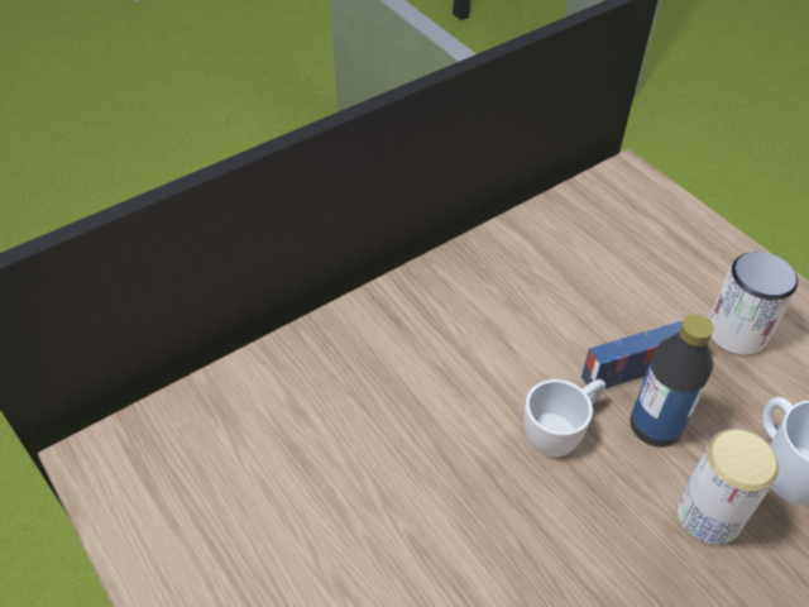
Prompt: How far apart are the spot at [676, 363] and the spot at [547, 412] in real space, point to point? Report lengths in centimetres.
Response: 17.5 centimeters

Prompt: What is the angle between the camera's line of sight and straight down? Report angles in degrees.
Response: 40 deg

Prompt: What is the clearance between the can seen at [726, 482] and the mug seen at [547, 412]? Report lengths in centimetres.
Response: 11.4 centimeters

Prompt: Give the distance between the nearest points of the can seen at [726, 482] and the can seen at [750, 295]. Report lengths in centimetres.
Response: 19.2 centimeters

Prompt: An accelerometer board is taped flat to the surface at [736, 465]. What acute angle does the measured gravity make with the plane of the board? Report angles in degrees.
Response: 90 deg

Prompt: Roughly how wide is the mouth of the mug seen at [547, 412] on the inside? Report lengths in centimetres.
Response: 6.4 centimeters

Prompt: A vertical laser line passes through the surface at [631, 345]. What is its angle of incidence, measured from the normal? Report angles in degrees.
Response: 1 deg

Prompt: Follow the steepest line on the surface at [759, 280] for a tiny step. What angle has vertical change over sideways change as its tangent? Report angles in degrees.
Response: 0 deg

